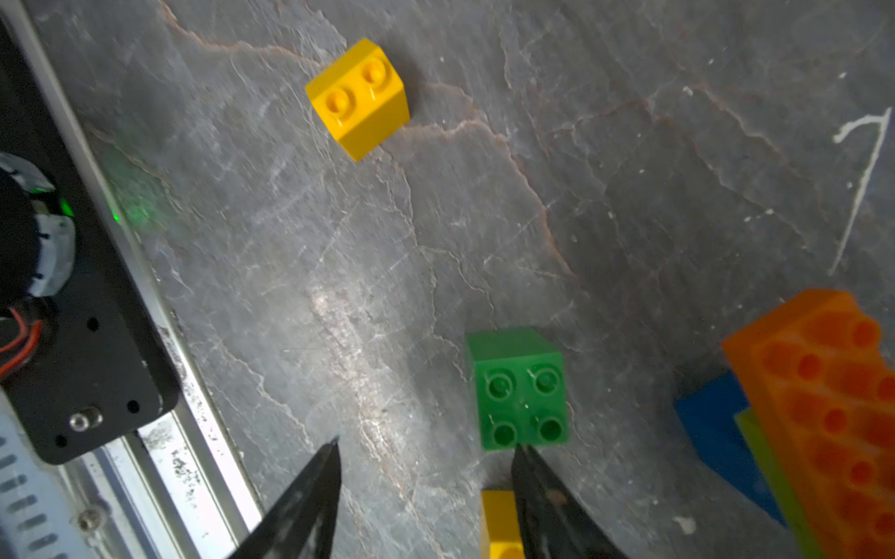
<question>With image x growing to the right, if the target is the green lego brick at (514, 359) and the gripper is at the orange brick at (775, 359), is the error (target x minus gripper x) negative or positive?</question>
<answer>negative</answer>
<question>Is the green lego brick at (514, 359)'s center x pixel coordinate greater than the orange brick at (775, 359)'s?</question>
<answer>no</answer>
